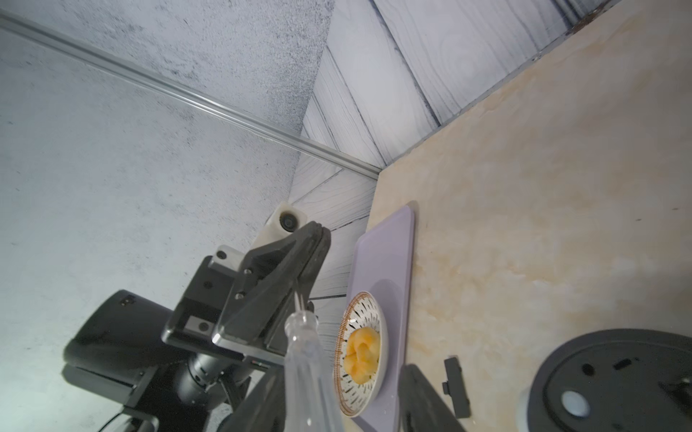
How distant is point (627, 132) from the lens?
0.192 metres

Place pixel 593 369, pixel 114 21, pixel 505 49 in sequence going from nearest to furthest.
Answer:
1. pixel 593 369
2. pixel 505 49
3. pixel 114 21

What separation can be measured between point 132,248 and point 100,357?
1.610ft

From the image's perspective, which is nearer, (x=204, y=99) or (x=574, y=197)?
(x=574, y=197)

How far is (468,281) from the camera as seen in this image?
0.966ft

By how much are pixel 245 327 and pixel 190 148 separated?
599 mm

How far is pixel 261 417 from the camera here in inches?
2.63

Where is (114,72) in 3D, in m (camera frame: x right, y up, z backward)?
(-0.456, 0.289, -0.485)

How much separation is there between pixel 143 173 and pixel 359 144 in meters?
0.511

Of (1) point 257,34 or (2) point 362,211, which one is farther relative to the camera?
(2) point 362,211

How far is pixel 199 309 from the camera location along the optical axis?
156mm

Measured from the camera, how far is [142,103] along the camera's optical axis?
55.7 centimetres

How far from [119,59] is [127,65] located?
0.045 ft

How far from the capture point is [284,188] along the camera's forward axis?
26.33 inches

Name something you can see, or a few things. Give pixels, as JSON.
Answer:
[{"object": "clear-handled screwdriver", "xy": [306, 359]}]

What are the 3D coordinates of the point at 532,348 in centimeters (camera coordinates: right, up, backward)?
(16.5, -9.9, -21.1)

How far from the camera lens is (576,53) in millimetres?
252

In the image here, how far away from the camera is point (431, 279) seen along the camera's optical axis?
356 millimetres
